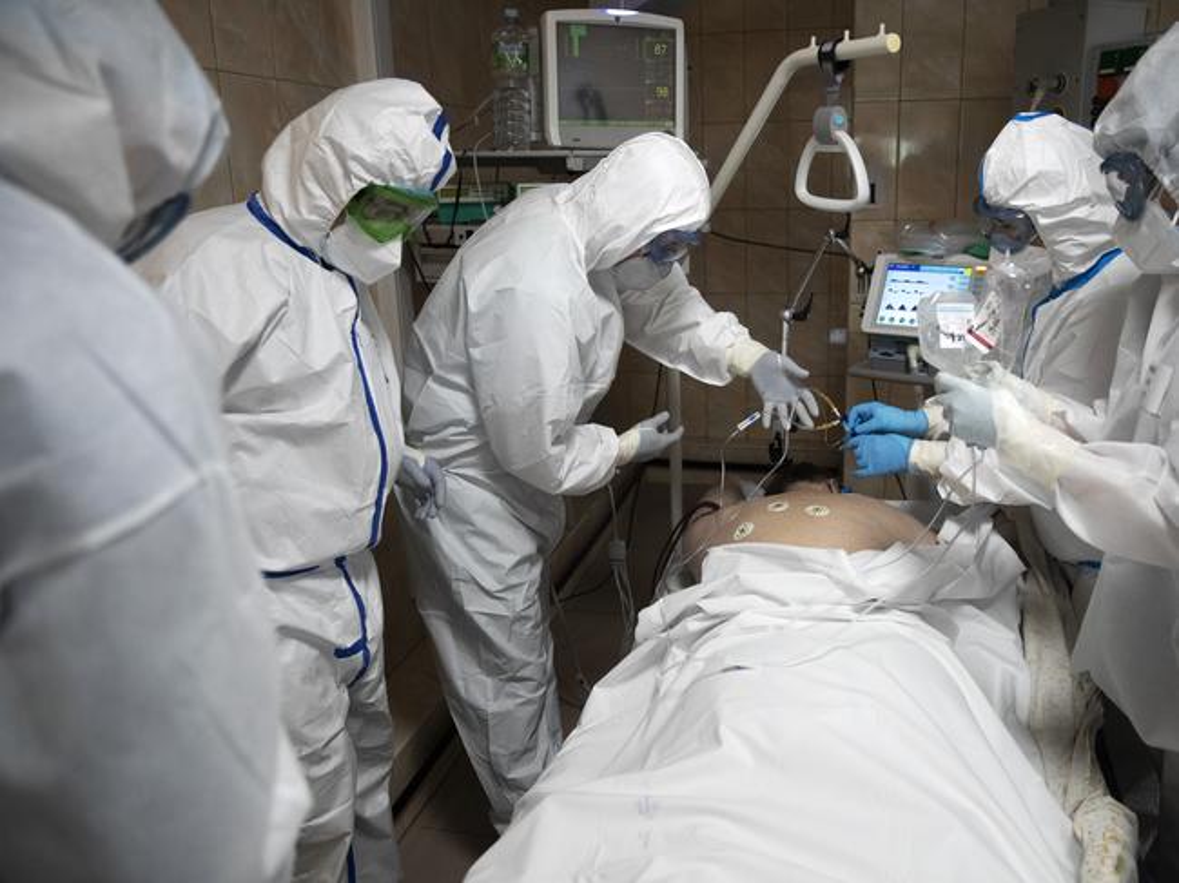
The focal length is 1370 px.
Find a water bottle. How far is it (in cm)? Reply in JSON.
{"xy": [510, 84], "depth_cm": 347.8}
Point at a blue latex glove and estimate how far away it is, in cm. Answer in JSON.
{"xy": [886, 421], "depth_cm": 267.8}
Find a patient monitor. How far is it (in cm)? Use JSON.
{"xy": [906, 298], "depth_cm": 346.0}
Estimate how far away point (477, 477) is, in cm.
283.2
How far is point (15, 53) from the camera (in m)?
1.39
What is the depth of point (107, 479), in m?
1.33
